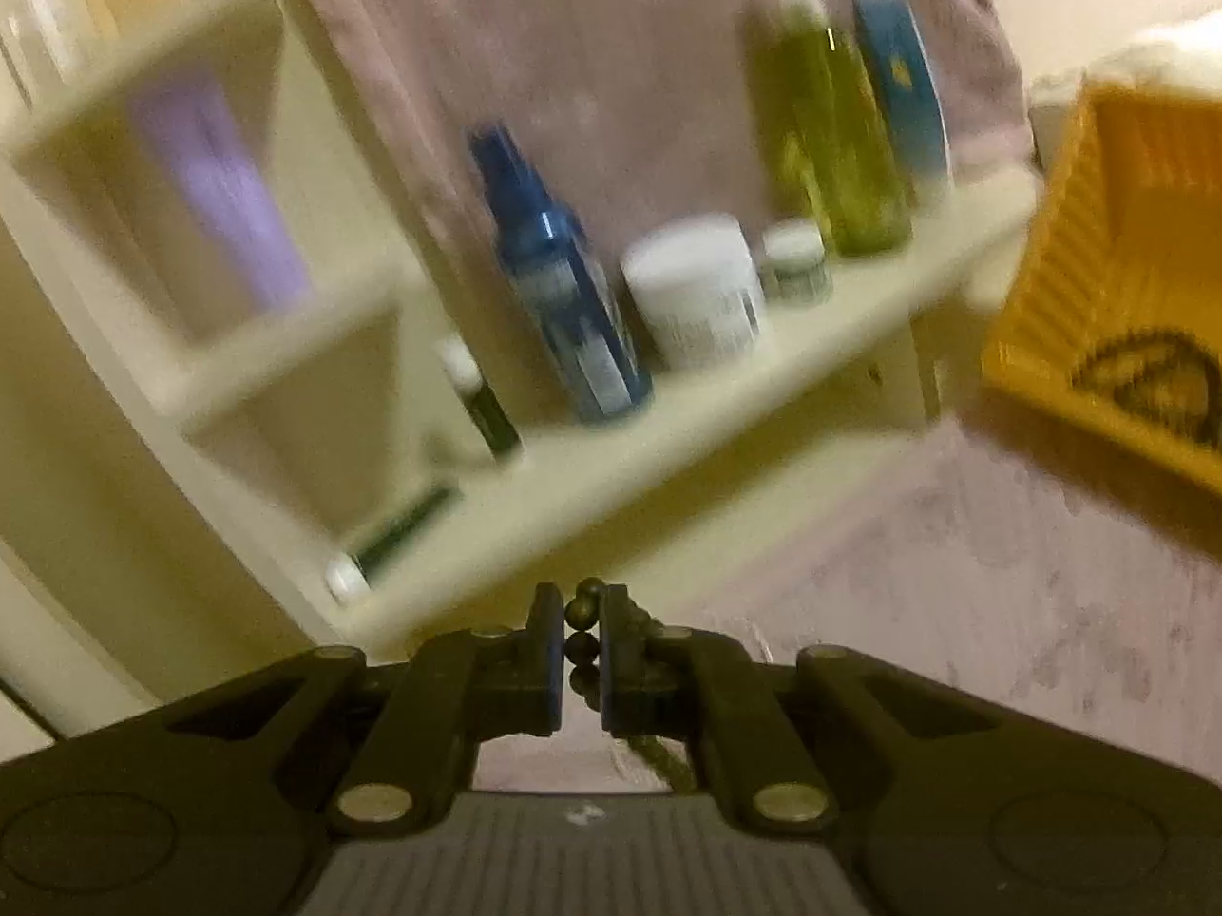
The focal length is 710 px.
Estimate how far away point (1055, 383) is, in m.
0.30
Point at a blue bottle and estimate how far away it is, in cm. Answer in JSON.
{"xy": [546, 260], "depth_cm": 29.2}
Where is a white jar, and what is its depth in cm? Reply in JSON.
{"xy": [689, 277], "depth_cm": 31.0}
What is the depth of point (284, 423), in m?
0.33
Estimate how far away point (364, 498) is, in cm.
36.2
